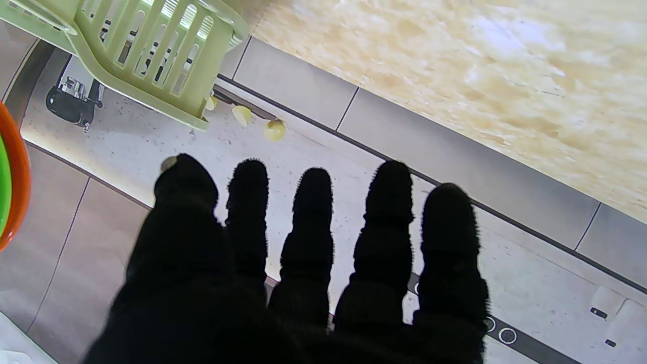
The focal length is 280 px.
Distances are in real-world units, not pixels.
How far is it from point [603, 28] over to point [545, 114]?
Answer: Approx. 0.139 m.
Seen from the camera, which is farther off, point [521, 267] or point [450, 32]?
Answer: Point [521, 267].
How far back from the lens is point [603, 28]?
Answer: Approx. 0.168 m.
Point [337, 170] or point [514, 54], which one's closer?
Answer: Point [514, 54].
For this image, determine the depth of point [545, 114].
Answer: Approx. 0.289 m.
